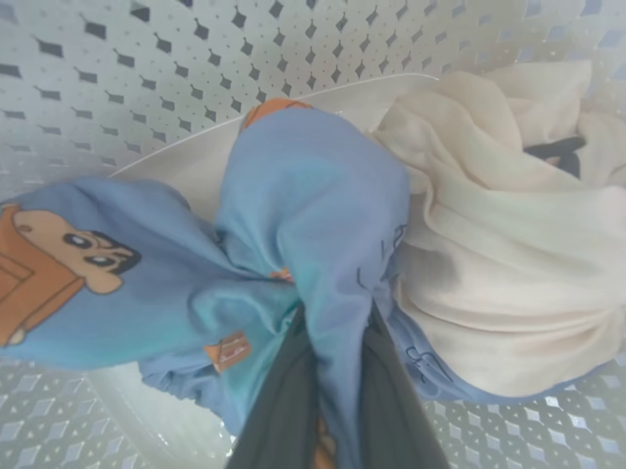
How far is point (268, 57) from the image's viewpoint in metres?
0.124

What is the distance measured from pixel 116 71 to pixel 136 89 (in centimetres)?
1.0

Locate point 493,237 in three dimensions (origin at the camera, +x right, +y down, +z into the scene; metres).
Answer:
(0.054, 0.001, 0.090)

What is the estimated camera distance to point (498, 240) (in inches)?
3.51

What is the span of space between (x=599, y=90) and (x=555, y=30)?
27mm

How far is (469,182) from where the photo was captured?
9.0cm

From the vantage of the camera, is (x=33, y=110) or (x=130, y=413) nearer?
(x=33, y=110)

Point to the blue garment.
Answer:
[315,195]

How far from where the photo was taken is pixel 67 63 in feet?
0.306

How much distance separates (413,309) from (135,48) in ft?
0.392

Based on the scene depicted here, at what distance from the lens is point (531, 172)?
8.3 centimetres

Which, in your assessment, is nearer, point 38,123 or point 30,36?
point 30,36

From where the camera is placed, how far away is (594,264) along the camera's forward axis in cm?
8.2

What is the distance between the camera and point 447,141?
0.324ft

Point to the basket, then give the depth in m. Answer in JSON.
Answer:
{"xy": [126, 65], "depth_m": 0.103}

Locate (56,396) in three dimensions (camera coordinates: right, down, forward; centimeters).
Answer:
(-11.4, 7.2, 14.7)

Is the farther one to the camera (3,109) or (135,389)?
(135,389)

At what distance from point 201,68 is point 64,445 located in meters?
0.166

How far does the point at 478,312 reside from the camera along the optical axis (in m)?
0.100
